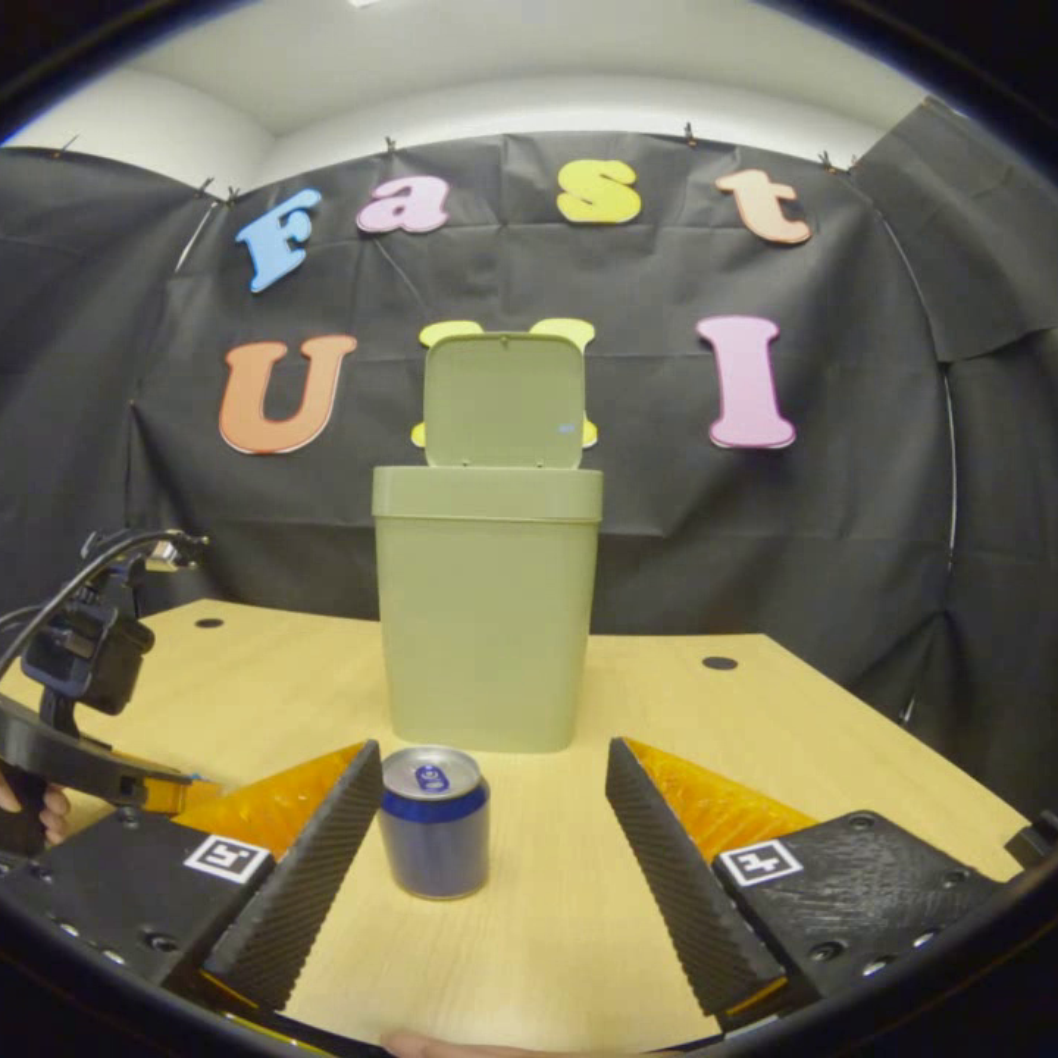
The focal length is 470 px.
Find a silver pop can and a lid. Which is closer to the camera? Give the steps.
Silver pop can: pixel (435, 795), depth ≈ 20.3 cm
Lid: pixel (501, 401), depth ≈ 53.3 cm
Depths: 20.3 < 53.3
Closer to the camera: silver pop can
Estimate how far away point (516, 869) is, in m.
0.244
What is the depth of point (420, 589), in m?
0.388
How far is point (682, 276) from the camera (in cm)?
76.2
